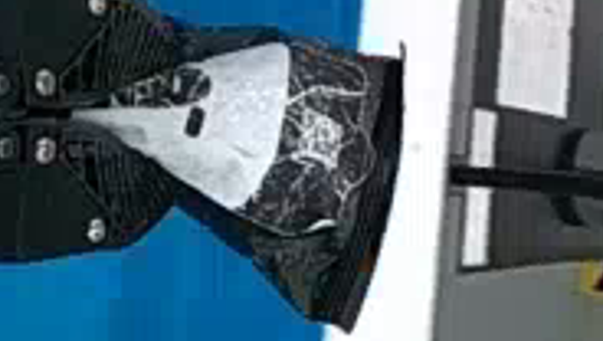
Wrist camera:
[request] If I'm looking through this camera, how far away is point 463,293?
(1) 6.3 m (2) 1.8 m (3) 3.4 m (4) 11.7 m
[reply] (2) 1.8 m
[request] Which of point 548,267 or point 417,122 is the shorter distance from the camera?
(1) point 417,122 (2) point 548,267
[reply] (1) point 417,122
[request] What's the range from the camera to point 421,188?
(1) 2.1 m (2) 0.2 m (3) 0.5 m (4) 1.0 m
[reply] (3) 0.5 m
